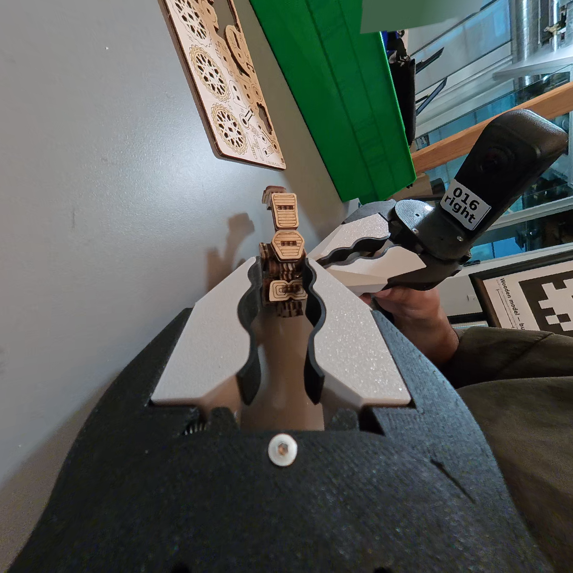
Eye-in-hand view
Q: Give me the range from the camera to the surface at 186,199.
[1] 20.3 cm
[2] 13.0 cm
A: [2] 13.0 cm
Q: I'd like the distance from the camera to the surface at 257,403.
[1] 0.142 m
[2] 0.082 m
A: [1] 0.142 m
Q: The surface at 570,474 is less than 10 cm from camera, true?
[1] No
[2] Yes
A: [1] No
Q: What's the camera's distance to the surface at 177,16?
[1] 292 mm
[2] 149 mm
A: [2] 149 mm
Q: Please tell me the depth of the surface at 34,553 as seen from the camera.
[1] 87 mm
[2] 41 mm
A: [2] 41 mm
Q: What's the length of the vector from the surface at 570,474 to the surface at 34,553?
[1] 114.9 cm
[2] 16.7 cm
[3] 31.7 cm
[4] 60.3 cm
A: [3] 31.7 cm
